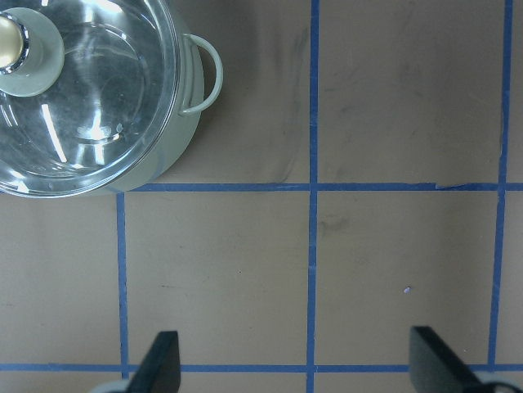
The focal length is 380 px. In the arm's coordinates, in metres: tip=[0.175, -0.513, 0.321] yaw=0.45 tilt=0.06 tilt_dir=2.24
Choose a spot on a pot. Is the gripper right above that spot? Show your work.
Pot: at (102, 102)
Spot straight below the gripper: (277, 234)
Offset right in the image ≈ -0.164 m
Offset up in the image ≈ 0.141 m
Image right, in the arm's axes = (cos(yaw), sin(yaw)) = (cos(0.45), sin(0.45)) = (0.900, 0.435)
Image up, in the arm's axes = (-sin(yaw), cos(yaw)) = (-0.435, 0.900)
Move = offset right * image right + offset up * image up = -0.164 * (0.900, 0.435) + 0.141 * (-0.435, 0.900) = (-0.209, 0.056) m
New position = tip + move = (0.175, -0.513) + (-0.209, 0.056) = (-0.034, -0.457) m
Distance to move = sqrt((-0.209)^2 + 0.056^2) = 0.216 m
Lined up (within 0.02 m)? 0.216 >= 0.02, so no
